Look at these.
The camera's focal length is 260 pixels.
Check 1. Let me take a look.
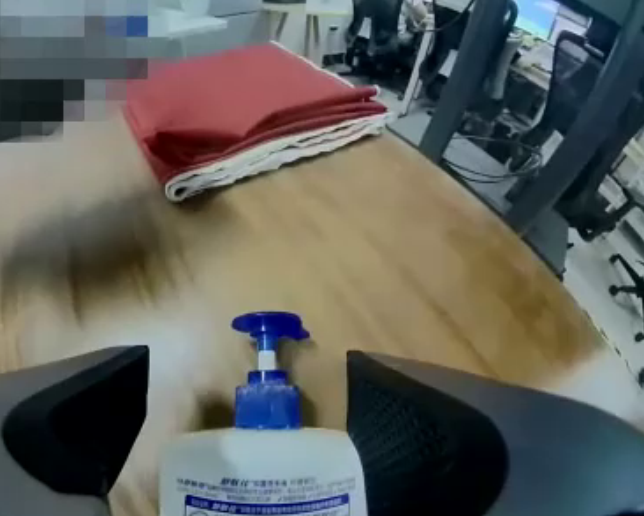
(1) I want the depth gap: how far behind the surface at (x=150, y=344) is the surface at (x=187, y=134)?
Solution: Approximately 4.6 centimetres.
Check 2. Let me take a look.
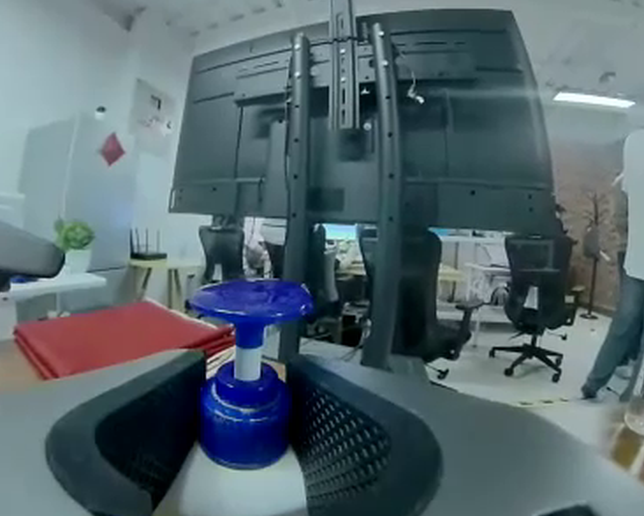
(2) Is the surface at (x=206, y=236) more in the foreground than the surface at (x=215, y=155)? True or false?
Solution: False.
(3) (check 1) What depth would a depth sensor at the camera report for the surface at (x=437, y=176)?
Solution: Approximately 30.5 centimetres.
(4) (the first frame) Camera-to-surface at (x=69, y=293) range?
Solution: Approximately 14.4 centimetres.
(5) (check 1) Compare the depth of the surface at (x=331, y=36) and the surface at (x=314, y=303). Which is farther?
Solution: The surface at (x=331, y=36).
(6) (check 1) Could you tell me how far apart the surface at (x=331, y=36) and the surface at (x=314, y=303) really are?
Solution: Approximately 303.9 centimetres.
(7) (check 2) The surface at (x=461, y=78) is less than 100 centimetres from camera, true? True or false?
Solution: True.
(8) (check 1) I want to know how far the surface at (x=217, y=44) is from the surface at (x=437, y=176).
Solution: Approximately 150.1 centimetres.
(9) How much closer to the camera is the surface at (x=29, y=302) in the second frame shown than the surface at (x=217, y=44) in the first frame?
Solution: 27.7 centimetres.
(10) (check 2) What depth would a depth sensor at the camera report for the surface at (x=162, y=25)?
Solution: Approximately 166.9 centimetres.
